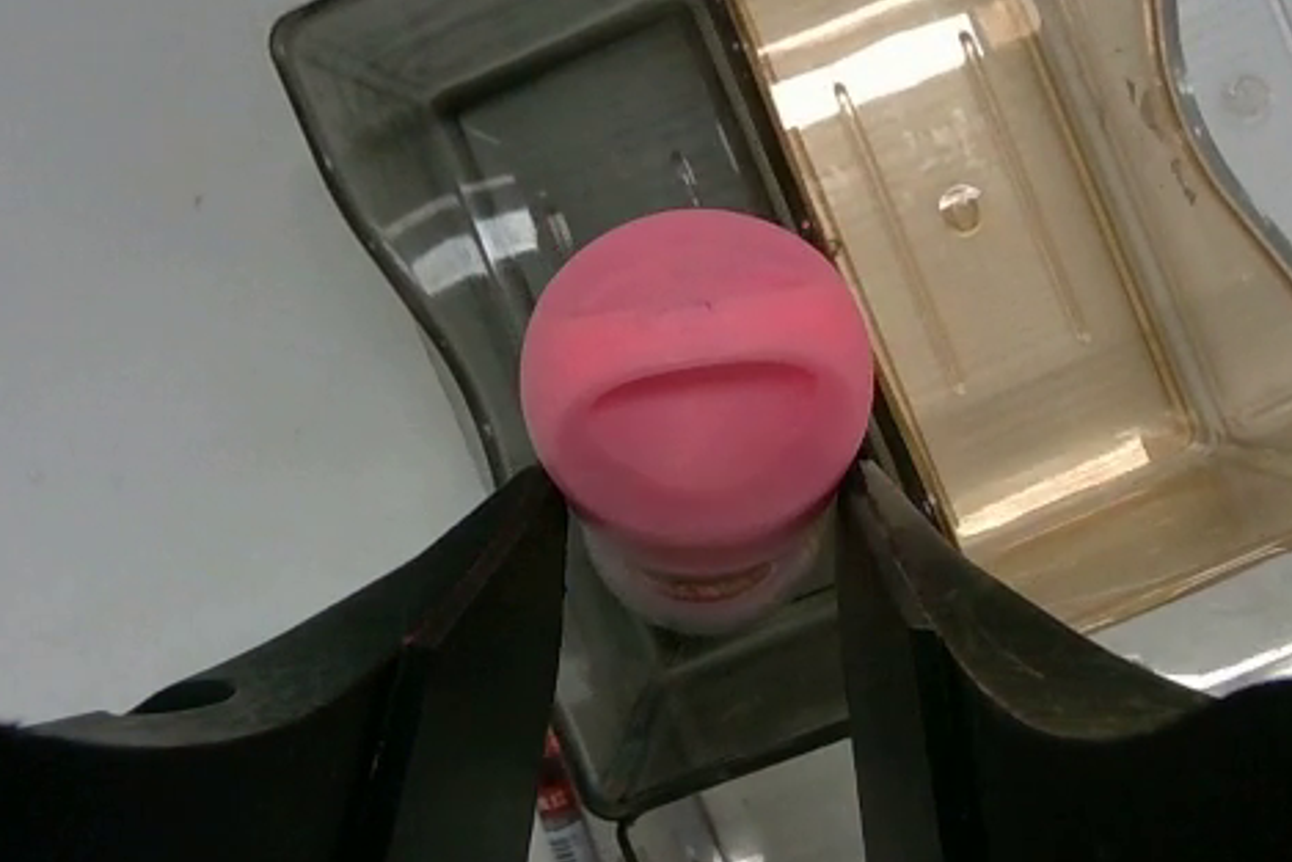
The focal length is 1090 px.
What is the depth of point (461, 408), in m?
0.222
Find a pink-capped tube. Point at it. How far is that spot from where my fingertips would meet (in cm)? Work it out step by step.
Where the fingertips would meet: pixel (702, 487), depth ≈ 14.9 cm
Pink-capped tube: pixel (695, 353), depth ≈ 12.3 cm
Forward = object depth − fingertip depth = 12.3 − 14.9 = -2.6 cm
Right of the fingertips ≈ 0.0 cm
Down from the fingertips ≈ -1.8 cm
Straight-line distance = √(forward² + right² + down²) = √((-2.6)² + 0.0² + (-1.8)²) = 3.2 cm
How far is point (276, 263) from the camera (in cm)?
26.2
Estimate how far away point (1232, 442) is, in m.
0.254
